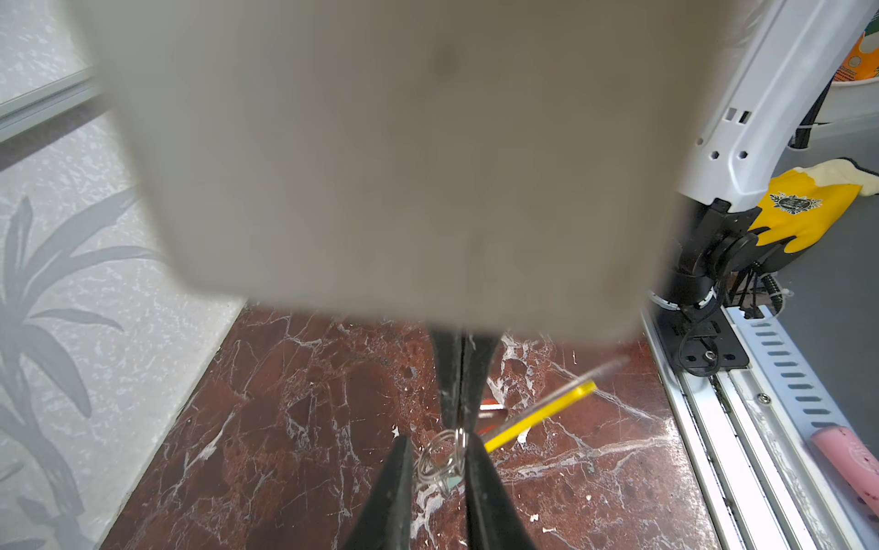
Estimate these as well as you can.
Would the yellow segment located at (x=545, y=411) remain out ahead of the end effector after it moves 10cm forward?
Yes.
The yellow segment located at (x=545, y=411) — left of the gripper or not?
No.
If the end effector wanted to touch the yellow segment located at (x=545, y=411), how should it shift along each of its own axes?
12.2cm right, 19.4cm down and 18.0cm forward.
